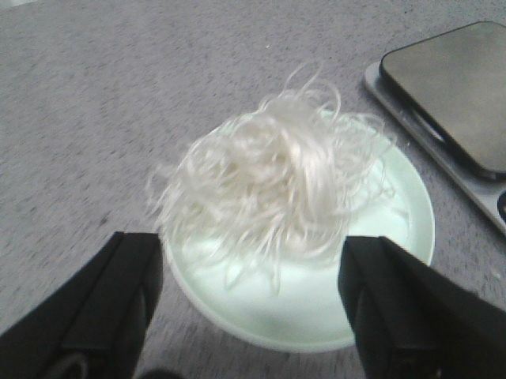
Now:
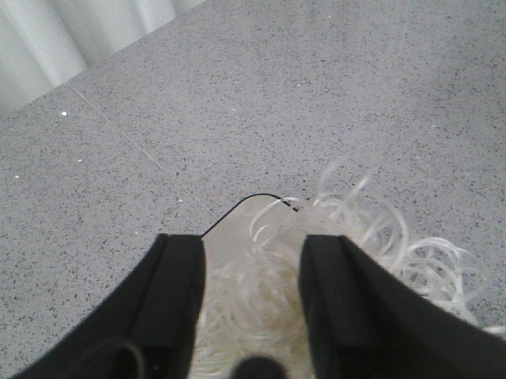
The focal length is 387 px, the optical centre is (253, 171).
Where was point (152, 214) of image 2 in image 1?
[385, 33]
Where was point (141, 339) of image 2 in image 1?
on the gripper
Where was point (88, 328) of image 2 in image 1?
on the gripper
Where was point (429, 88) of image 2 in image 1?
out of view
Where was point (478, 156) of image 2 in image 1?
out of view
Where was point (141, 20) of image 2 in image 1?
out of view
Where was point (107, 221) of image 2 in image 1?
[351, 29]
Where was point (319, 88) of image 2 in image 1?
out of view
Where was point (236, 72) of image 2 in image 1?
out of view
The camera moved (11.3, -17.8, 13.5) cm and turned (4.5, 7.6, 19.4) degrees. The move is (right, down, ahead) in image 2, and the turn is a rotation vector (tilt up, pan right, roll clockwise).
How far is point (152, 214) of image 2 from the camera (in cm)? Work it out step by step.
Same point in image 1: (385, 33)
Lens distortion: small
Without the rotation = (385, 33) rotated by (-4.5, -7.6, -19.4) degrees = (283, 44)
Shift in y = 44 - 214 = -170 px
Pixels from centre = 44 - 171 = -127 px
Depth = (focal length * move down - pixels from centre * move ahead) / shift = (387 * (-17.8) - (-127) * 13.5) / (-170) = (-6888.6 - (-1714.5)) / (-170) = -5174.1 / (-170) = 30.4 cm
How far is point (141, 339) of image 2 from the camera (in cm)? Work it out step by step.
Same point in image 1: it moves with the camera, so can't triangulate
Depth by eye ≈ 7.2 cm
